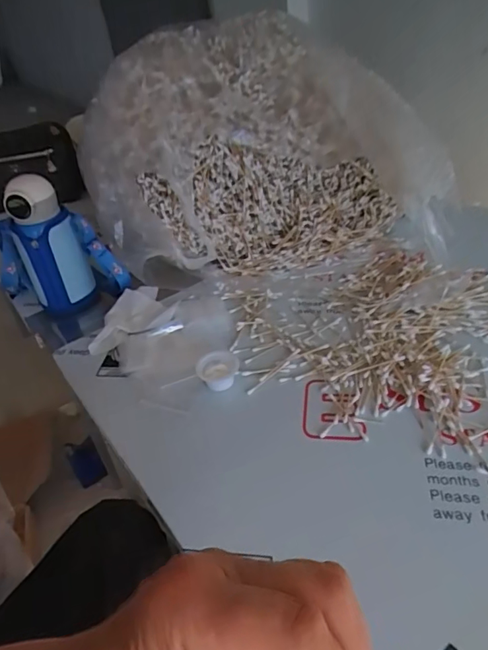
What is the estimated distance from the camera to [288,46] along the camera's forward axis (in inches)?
30.81

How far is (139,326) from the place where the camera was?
28.45 inches

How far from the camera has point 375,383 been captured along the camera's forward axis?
584mm

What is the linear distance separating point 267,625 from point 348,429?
0.406m

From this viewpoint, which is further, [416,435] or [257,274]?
[257,274]

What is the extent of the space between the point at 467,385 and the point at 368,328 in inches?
5.81

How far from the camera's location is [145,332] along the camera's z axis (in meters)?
0.696

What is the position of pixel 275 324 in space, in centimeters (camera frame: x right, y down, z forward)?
(4.5, -0.1, 69.2)

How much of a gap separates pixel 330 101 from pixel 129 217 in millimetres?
391

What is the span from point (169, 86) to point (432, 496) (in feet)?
2.194

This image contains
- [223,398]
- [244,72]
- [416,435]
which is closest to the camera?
[416,435]

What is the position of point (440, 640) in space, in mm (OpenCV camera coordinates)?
(153, 246, 378)

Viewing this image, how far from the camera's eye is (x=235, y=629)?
15.2 centimetres

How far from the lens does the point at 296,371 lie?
0.619 meters

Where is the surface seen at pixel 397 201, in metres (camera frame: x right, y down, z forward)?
(0.257, -0.207, 0.815)

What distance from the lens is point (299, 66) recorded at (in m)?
0.797

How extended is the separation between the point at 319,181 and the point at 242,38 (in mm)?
265

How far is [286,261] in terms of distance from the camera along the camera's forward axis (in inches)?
31.70

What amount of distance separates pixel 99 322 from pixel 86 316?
0.040 meters

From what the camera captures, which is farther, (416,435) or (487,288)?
(487,288)

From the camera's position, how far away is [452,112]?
4.437ft

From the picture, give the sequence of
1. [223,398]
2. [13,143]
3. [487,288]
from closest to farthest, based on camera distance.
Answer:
[223,398]
[487,288]
[13,143]
